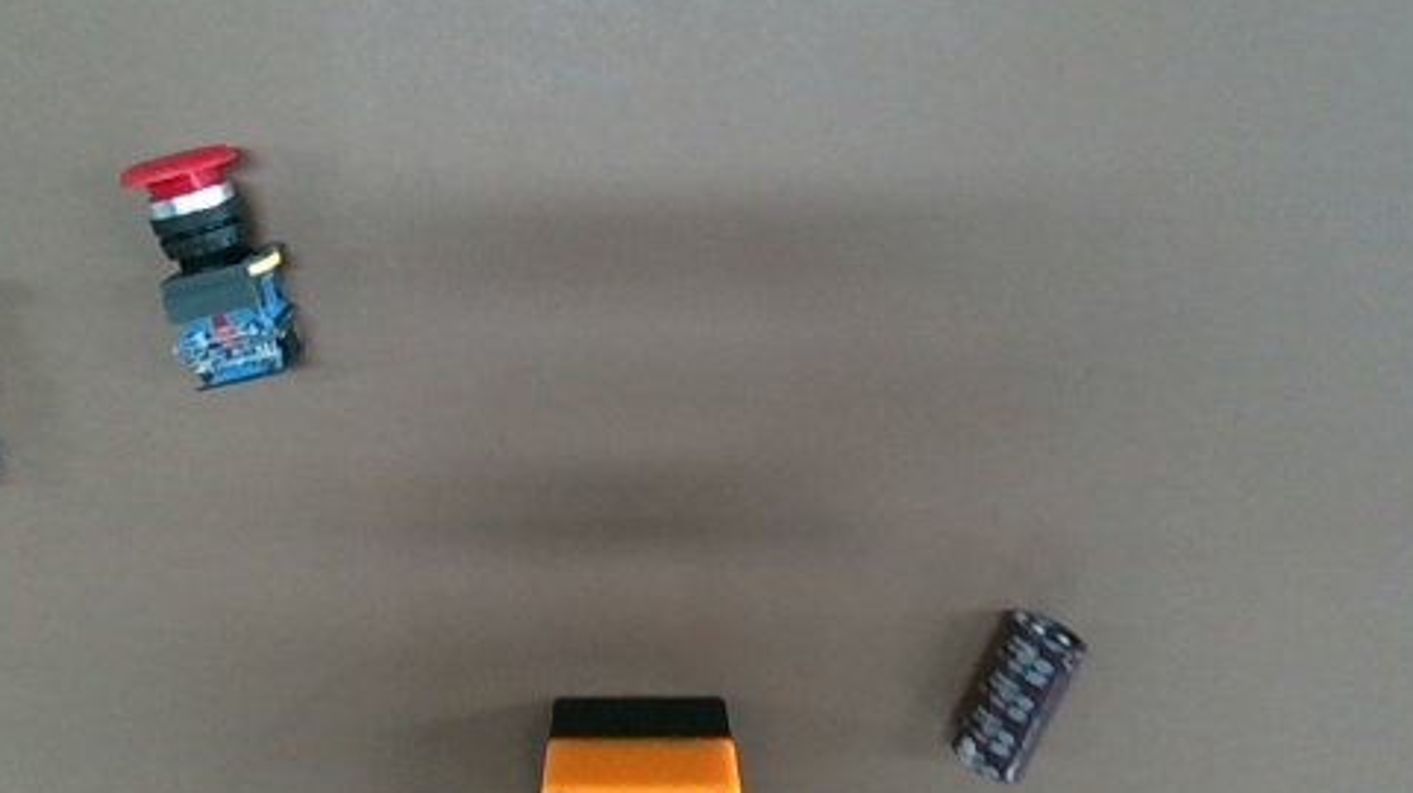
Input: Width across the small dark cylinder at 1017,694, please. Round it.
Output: approximately 3 cm
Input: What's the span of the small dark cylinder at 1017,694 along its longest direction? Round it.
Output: approximately 7 cm
